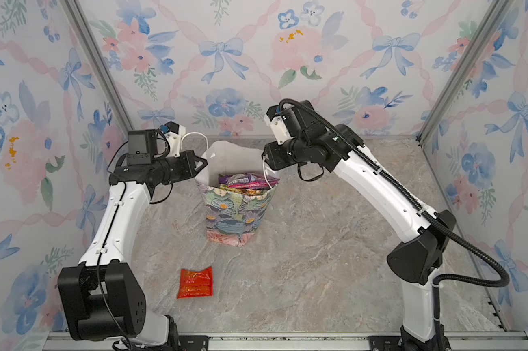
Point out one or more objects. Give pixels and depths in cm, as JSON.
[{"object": "small red snack packet", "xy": [192, 283], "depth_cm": 84.7}]
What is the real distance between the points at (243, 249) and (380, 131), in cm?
75.3
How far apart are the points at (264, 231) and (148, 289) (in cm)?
37.6
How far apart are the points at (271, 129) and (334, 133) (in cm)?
20.6
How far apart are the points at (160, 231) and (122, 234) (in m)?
0.508
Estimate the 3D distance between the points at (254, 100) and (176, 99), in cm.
28.9
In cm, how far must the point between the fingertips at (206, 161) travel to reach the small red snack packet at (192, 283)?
34.4
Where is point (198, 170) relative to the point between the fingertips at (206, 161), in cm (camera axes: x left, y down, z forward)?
1.1, 2.3, -4.2
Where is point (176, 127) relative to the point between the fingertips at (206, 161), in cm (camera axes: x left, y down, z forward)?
6.3, -8.6, -7.0
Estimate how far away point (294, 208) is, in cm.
102.8
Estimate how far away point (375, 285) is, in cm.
86.9
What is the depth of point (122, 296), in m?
0.426
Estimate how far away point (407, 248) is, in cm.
50.3
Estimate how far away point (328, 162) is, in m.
0.571
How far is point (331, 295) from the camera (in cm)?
84.6
